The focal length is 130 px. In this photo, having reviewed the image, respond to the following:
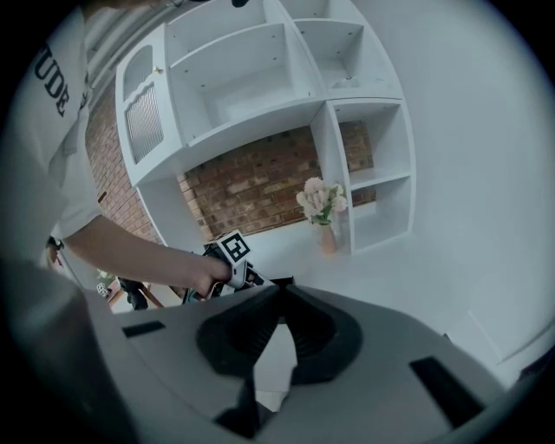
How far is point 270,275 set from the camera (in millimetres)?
493

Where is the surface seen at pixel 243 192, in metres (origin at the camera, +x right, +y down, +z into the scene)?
(-0.201, -0.149, 0.667)

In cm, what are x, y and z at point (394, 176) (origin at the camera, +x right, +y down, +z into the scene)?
(37.8, -15.1, 34.8)

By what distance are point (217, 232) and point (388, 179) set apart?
877 millimetres

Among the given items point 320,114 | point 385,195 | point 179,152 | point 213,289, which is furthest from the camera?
point 385,195

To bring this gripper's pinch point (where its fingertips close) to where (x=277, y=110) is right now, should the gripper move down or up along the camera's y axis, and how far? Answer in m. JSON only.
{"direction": "up", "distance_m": 0.337}

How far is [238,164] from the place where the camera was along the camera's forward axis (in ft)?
1.99

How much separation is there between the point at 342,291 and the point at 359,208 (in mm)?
452

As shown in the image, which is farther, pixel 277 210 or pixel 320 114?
pixel 277 210

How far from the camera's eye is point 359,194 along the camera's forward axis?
0.65 metres

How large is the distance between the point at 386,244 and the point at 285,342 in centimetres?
48.3

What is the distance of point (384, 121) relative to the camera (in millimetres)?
351

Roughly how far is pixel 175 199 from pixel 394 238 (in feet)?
3.23

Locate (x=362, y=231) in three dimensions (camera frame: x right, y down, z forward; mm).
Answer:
(361, 44, 526)

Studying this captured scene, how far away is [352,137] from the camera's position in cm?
55.2

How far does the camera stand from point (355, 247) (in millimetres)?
465

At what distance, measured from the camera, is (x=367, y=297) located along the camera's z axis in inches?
11.72

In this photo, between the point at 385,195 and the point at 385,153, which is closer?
the point at 385,153

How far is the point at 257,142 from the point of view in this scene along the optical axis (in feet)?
1.87

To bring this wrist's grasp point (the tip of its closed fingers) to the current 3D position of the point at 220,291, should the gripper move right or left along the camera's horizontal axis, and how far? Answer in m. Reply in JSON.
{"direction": "left", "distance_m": 0.114}

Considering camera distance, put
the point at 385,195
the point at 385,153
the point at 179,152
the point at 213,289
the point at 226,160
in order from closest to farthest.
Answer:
the point at 213,289 → the point at 179,152 → the point at 385,153 → the point at 385,195 → the point at 226,160

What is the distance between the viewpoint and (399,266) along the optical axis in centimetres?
33.1

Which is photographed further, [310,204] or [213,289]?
[310,204]

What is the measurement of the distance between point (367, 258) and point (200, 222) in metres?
0.87

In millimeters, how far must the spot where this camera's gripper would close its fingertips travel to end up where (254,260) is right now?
516

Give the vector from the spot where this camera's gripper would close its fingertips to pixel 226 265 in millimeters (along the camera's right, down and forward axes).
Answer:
(-102, 36, 136)

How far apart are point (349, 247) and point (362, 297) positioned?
192mm
